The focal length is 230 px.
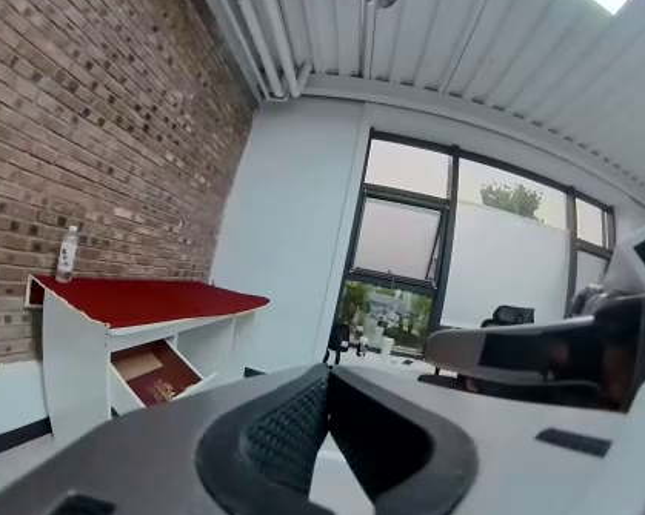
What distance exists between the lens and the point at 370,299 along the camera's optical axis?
2.133 meters

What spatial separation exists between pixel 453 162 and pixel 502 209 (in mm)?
755

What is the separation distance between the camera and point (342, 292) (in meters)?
2.060

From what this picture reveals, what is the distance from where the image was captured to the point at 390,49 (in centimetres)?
154.6

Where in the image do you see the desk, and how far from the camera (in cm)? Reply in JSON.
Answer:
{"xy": [140, 306], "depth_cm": 71.1}

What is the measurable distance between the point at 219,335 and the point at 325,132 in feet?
6.217

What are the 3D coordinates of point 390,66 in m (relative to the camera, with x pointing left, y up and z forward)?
(-0.623, 1.756, 1.729)

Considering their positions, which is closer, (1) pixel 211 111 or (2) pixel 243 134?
(1) pixel 211 111

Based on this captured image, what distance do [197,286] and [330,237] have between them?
1.070 meters

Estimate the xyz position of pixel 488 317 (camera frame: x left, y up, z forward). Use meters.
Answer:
(-1.663, -0.610, 2.011)

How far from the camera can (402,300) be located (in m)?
2.111

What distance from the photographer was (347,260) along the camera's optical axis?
2056 mm

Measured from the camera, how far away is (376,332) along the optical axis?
209.0 centimetres

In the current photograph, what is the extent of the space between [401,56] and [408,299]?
7.268ft

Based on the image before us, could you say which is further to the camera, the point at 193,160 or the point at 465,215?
the point at 465,215

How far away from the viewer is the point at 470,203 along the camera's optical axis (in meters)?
2.149

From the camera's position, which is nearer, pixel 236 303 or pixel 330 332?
pixel 236 303

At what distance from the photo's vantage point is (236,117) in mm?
1765
